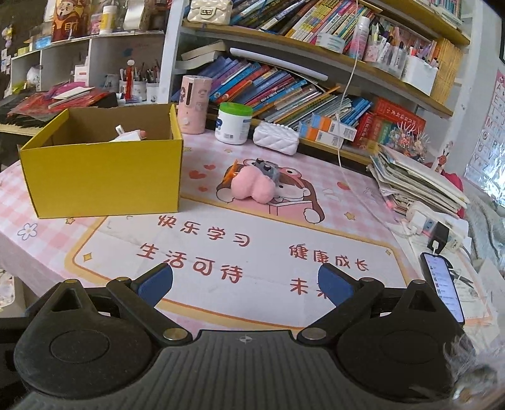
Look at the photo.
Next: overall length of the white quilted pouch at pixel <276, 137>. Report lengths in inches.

~4.8 in.

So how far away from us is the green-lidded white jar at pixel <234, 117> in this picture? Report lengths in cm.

~56.9 cm.

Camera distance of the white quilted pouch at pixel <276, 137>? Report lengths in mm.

~603 mm.

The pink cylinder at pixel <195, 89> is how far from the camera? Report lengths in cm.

~54.9 cm.

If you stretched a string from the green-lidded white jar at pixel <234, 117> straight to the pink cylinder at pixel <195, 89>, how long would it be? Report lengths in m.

~0.130 m.

